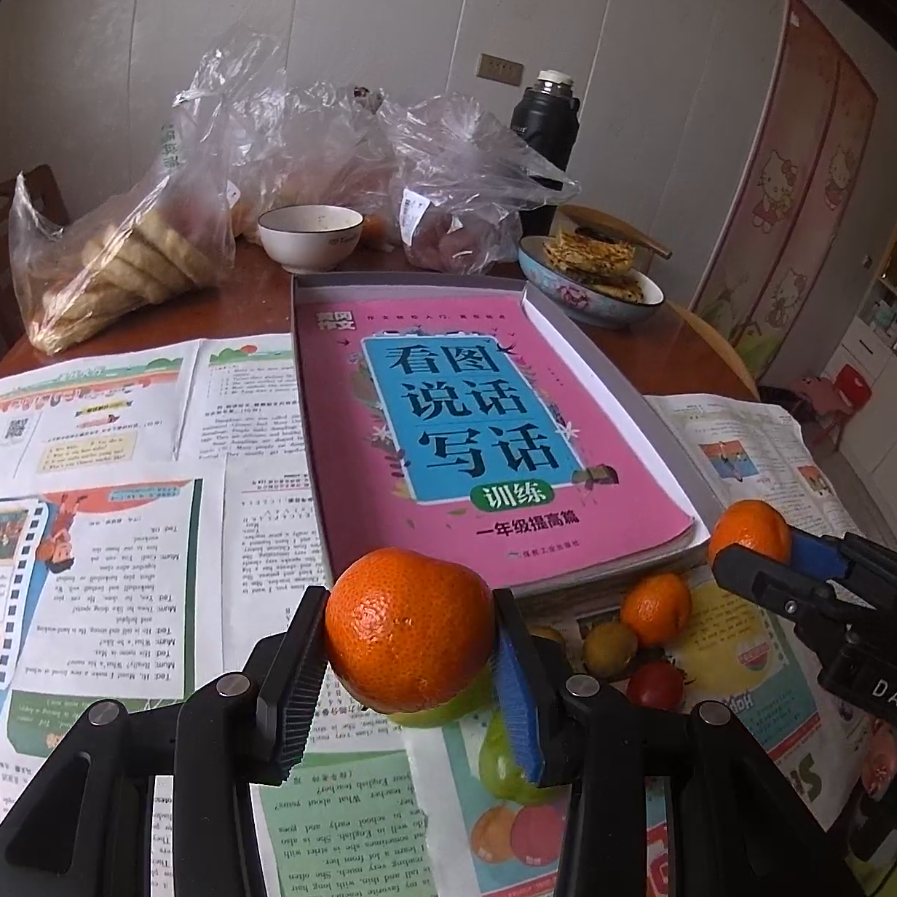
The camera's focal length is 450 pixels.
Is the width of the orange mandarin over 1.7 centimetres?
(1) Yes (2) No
1
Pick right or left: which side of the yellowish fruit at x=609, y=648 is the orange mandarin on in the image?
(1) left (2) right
1
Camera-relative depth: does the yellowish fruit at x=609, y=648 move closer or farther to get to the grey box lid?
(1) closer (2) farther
2
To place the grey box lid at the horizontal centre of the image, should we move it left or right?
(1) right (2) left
2
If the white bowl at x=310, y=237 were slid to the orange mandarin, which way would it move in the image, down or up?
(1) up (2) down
2
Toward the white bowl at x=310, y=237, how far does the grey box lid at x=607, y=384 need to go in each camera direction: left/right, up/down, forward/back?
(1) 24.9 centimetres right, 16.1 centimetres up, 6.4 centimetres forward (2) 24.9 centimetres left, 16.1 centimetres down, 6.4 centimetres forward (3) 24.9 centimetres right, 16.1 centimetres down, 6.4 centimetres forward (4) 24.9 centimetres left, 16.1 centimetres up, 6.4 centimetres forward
4
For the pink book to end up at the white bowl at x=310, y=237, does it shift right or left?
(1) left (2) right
1
